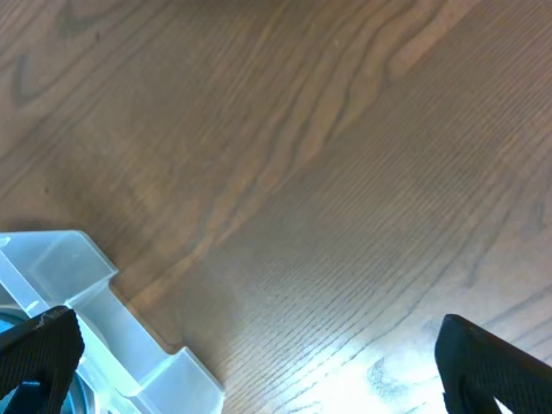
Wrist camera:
Which object has the greater depth, the surface at (265, 372) or the surface at (94, 375)? Reply in plain English.
=> When the surface at (265, 372) and the surface at (94, 375) are compared by camera distance, the farther is the surface at (265, 372).
Quick one: depth of the surface at (346, 127)? Reply in plain English.
=> The distance between the camera and the surface at (346, 127) comes out to 0.344 m.
What's the camera's distance to the surface at (372, 61)? Reply in plain English.
=> From where the picture was taken, the surface at (372, 61) is about 0.338 m away.
